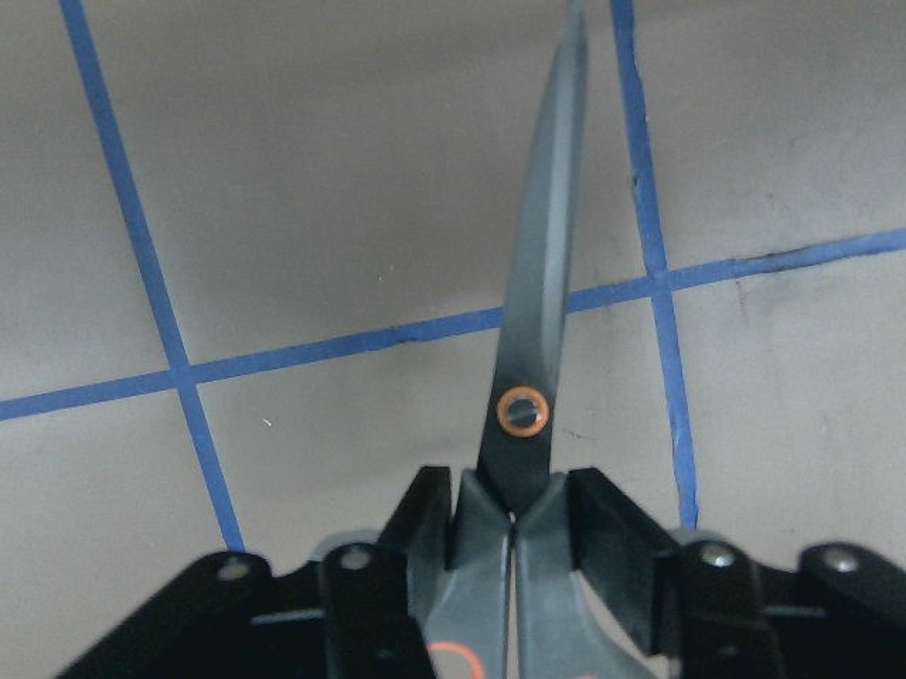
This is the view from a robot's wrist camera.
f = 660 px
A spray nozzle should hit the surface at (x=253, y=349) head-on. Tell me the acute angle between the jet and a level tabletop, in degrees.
90
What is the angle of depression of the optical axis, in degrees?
77
